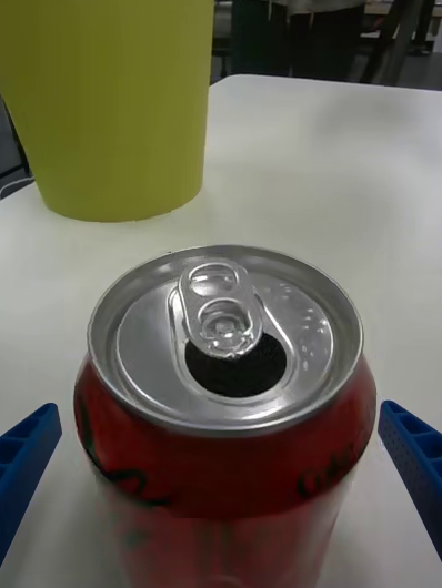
Question: From where the camera sits, does point (x=128, y=363) lie nearer than point (x=397, y=521)? Reply YES or NO.
Answer: YES

Question: Please tell me whether point (x=292, y=466) or point (x=404, y=340) is farther from the camera.
Answer: point (x=404, y=340)

Question: Which has more distance from the camera: point (x=159, y=121) or point (x=194, y=314)?
Answer: point (x=159, y=121)

Question: From the viewpoint of this shot, is point (x=97, y=405) under 5.2 inches away? Reply YES or NO.
Answer: YES

Question: Find the distance between point (x=159, y=121) and point (x=404, y=340). Use inches. Leave out the unit.
Answer: 9.6

Question: I want to know how far point (x=292, y=466) is from point (x=128, y=363). Use inches. Leave out the unit.
Answer: 1.5

